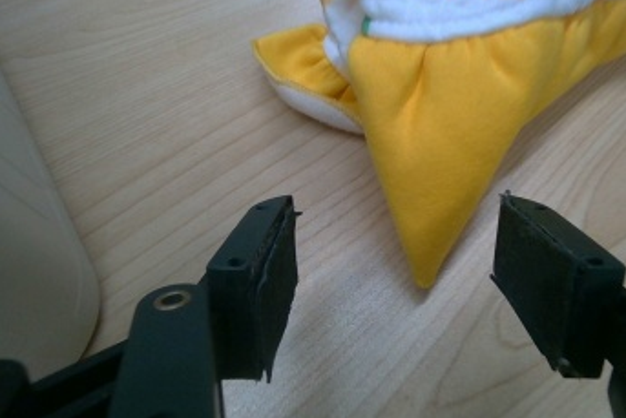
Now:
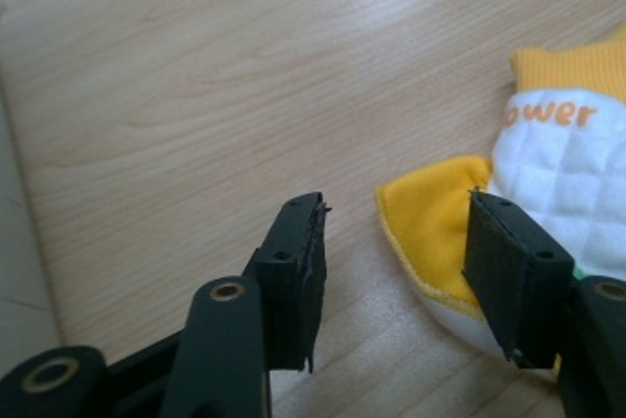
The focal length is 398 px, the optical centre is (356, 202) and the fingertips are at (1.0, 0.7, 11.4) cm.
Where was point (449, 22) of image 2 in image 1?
out of view
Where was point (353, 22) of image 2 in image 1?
out of view
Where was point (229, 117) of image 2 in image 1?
[158, 23]
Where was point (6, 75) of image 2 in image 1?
out of view
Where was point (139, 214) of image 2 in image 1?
[93, 80]
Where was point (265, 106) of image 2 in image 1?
[185, 15]
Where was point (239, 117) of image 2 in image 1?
[166, 22]
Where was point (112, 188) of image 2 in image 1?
[69, 67]
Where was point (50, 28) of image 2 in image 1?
out of view
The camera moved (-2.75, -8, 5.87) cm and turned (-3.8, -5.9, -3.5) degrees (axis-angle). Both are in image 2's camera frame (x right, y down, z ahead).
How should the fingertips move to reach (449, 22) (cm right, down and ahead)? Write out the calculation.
Match in image 1: out of view, so can't triangulate
Estimated depth ≈ 15.6 cm
Right of the camera = (x − centre x) × depth / focal length = (449 − 356) × 15.6 / 398 = 3.6 cm
Down from the camera = (y − centre y) × depth / focal length = (22 − 202) × 15.6 / 398 = -7.1 cm
From the fingertips = (right, down, depth) − fingertips = (3.6, -7.1, 15.6) − (1.0, 0.7, 11.4) = (2.6, -7.8, 4.2) cm
Would closing now pinch that exact spot? no
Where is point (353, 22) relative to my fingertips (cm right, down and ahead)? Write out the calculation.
Match in image 1: out of view, so can't triangulate
Estimated depth ≈ 16.1 cm
Right of the camera = (x − centre x) × depth / focal length = (353 − 356) × 16.1 / 398 = -0.1 cm
Down from the camera = (y − centre y) × depth / focal length = (22 − 202) × 16.1 / 398 = -7.3 cm
From the fingertips = (right, down, depth) − fingertips = (-0.1, -7.3, 16.1) − (1.0, 0.7, 11.4) = (-1.1, -8.0, 4.7) cm
Would closing now pinch that exact spot? no
